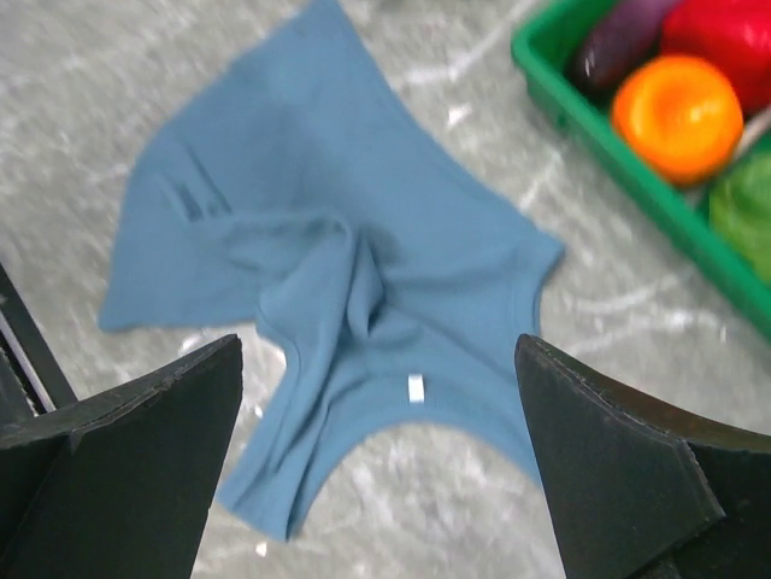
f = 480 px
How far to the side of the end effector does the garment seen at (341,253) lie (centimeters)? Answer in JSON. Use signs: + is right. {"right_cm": -3.4}
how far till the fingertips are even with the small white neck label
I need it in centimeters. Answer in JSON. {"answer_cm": 9.0}
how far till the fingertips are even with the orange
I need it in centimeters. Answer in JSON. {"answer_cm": 20.7}
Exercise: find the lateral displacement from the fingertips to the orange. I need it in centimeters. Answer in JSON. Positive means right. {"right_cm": 19.0}
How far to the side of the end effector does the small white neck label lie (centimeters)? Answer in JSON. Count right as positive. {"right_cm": 2.1}
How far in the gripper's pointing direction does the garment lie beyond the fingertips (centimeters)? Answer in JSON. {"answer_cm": 15.6}
